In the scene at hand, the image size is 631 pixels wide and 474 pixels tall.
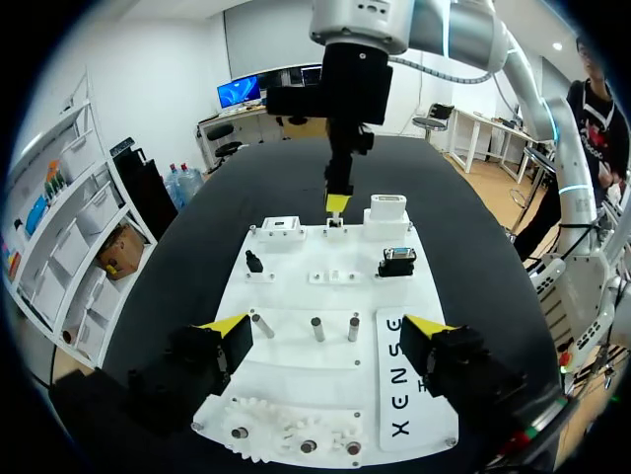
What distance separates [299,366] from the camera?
0.542 feet

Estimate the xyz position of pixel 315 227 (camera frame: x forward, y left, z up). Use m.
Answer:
(0.303, 0.013, 0.020)

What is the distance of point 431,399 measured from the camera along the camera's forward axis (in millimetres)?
127

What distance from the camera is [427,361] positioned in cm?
7.2

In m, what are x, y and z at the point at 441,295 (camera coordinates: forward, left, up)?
(0.210, -0.135, -0.063)

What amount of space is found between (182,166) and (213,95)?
148.7cm

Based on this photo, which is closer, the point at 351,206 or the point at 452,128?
the point at 351,206

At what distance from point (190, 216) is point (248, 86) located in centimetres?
283.6

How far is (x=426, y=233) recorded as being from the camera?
28.6 centimetres

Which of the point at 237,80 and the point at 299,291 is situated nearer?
the point at 299,291

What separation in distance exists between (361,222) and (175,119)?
8.408 ft

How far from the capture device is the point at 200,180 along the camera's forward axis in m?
1.691

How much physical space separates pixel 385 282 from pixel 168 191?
207.5 centimetres

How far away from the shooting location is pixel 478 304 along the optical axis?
0.191 meters

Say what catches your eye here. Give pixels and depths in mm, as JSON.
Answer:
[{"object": "pegs", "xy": [354, 327], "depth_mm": 155}]

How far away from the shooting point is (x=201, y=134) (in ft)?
6.909

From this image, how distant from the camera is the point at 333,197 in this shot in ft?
0.702

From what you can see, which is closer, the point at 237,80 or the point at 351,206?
the point at 351,206
